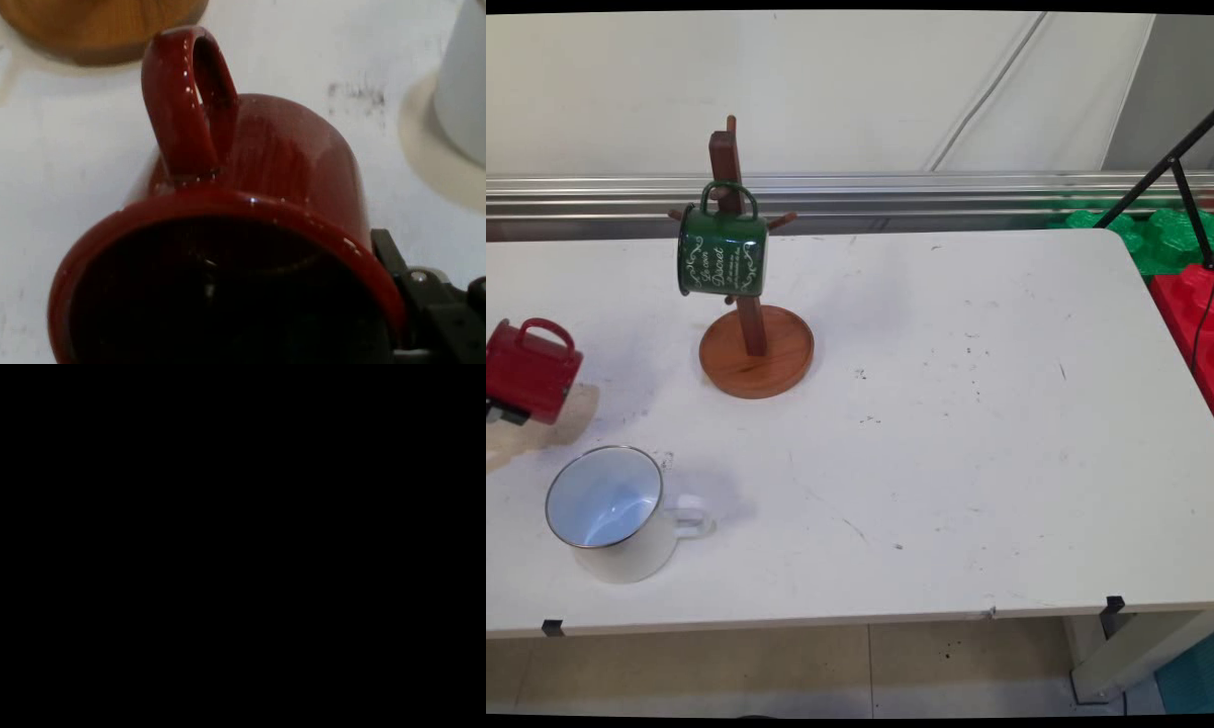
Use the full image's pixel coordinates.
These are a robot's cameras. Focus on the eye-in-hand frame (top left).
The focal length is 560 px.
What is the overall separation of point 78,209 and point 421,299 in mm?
223

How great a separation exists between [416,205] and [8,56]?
0.886 ft

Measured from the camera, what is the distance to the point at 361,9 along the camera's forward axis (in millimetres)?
367

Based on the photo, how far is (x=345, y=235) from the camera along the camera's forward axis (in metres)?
0.120

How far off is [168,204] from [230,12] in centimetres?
28.4

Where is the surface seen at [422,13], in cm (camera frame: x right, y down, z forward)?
(11.8, -11.0, 36.1)

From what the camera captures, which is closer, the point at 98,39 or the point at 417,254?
the point at 417,254

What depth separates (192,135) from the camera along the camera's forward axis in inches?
4.79

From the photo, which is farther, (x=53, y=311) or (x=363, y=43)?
(x=363, y=43)

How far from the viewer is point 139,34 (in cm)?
34.4

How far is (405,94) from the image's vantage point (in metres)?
0.329

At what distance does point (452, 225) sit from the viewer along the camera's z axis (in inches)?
11.20

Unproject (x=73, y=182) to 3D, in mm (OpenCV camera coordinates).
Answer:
(-94, 0, 315)

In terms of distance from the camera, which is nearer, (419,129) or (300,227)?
(300,227)

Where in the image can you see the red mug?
(245, 223)

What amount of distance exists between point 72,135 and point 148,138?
1.78 inches

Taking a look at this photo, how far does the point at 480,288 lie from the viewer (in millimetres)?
130

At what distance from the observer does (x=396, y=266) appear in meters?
0.147
